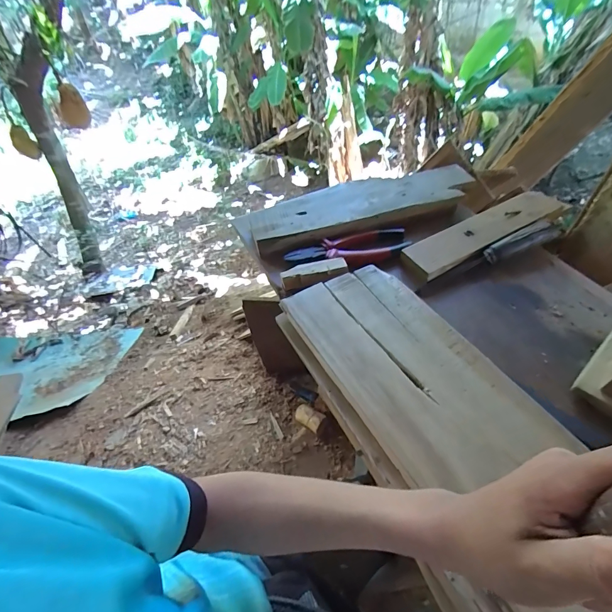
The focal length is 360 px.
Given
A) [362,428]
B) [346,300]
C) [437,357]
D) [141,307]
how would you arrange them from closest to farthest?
[362,428], [437,357], [346,300], [141,307]

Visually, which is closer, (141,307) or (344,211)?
(344,211)

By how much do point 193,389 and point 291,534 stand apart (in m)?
1.182

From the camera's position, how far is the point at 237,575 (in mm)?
328

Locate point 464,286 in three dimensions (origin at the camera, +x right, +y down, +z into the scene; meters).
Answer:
(0.212, -0.026, 0.482)

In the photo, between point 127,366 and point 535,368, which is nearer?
point 535,368

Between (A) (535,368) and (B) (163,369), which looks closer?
(A) (535,368)

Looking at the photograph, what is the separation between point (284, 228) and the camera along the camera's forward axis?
545mm

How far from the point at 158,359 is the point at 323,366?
1378mm

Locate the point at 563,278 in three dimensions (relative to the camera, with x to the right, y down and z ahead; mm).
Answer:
(355, -38, 495)

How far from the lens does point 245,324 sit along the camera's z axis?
5.229 ft

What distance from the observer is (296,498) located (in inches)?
9.96

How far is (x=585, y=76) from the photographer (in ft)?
2.088

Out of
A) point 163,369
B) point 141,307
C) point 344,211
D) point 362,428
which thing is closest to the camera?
point 362,428

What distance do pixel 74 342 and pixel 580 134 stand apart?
2173 millimetres

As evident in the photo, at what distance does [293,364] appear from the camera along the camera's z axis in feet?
4.177

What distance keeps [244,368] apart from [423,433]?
113.8cm

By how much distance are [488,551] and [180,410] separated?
49.46 inches

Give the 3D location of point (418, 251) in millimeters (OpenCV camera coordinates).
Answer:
(155, -75, 496)

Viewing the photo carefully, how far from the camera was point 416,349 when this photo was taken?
39.7 centimetres

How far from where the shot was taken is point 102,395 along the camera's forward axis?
4.598 feet

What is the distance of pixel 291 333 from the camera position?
0.436 metres
